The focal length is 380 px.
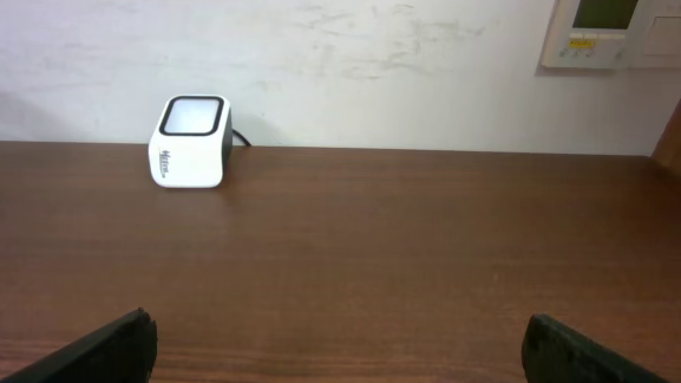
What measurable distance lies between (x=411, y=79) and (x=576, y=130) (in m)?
0.291

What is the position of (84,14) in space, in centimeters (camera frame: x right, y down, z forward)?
(-35.4, -24.4, 52.2)

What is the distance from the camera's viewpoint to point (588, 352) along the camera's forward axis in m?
0.072

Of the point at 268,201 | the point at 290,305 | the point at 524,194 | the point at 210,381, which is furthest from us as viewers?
the point at 524,194

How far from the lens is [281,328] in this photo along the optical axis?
0.304 m

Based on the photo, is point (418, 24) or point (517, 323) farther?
point (418, 24)

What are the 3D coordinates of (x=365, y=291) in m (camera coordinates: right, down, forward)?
(0.022, 0.089, 0.344)

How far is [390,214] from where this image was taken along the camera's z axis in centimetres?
45.8

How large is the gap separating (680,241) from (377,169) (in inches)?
14.41

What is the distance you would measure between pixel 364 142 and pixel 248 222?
270 mm

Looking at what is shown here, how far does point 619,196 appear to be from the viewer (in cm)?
51.8

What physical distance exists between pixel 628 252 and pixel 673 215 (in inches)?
5.35

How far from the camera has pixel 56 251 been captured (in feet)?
1.223

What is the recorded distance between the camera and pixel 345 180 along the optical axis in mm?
527

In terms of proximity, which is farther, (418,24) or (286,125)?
(286,125)

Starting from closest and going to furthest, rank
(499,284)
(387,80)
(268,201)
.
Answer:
1. (499,284)
2. (268,201)
3. (387,80)

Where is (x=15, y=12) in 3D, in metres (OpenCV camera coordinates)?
(-0.446, -0.246, 0.518)

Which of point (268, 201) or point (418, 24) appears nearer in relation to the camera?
point (268, 201)

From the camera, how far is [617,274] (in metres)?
0.377

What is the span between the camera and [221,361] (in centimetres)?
27.5

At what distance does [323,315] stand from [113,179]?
36.4cm

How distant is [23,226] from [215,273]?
0.236m

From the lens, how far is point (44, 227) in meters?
0.407
